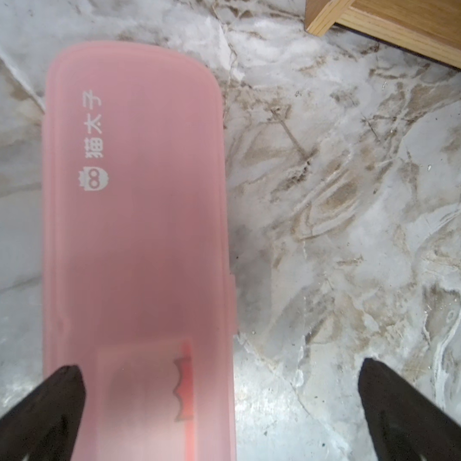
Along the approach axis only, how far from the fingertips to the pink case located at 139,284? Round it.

3 cm

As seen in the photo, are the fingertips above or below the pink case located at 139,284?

Below

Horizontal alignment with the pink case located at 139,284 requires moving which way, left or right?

Left

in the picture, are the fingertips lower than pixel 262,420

No

